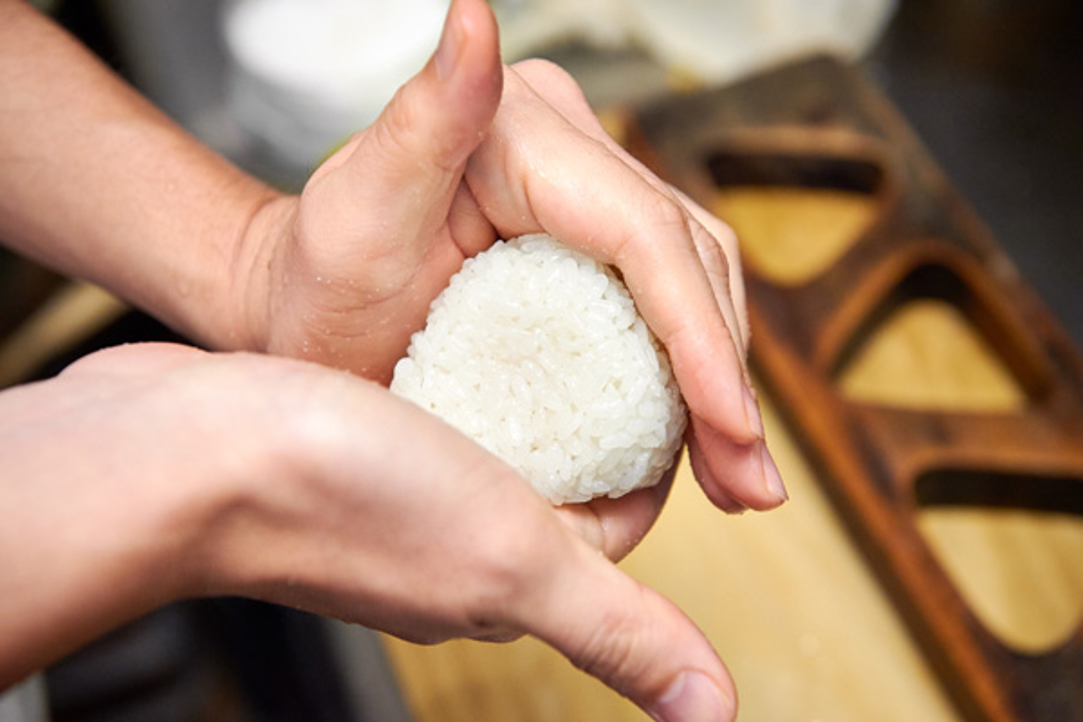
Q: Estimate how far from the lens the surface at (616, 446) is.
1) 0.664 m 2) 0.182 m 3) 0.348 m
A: 3
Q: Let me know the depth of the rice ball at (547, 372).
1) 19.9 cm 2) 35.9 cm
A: 2
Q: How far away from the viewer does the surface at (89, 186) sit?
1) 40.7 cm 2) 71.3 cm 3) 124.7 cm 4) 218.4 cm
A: 1
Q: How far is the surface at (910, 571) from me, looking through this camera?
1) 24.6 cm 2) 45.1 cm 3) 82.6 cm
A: 2
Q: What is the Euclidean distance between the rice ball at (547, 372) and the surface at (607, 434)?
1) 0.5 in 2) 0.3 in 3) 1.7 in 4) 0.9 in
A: 4
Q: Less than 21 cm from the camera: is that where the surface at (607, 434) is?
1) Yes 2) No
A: 2
